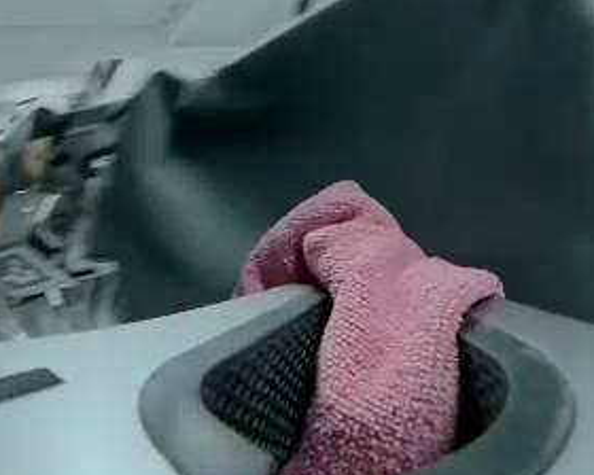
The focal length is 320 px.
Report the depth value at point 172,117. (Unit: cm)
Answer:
About 17.2 centimetres
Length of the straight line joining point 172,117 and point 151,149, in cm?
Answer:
About 2.4 centimetres
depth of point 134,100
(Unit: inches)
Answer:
About 7.1 inches
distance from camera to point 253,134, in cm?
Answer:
About 16.7 centimetres
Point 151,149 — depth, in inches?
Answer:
About 7.2 inches
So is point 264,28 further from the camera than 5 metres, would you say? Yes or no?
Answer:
No
